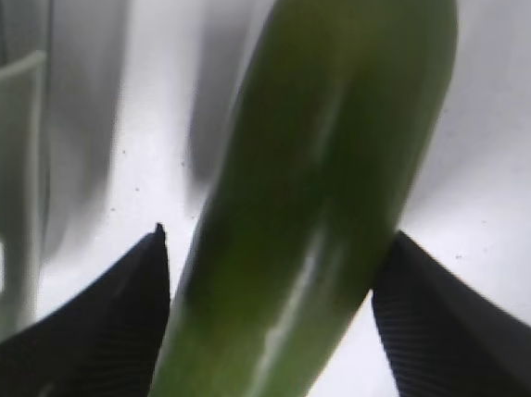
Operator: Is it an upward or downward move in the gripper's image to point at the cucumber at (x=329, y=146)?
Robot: up
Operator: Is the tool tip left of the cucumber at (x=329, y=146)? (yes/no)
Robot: yes
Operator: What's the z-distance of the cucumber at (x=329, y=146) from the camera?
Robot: 9.5 centimetres
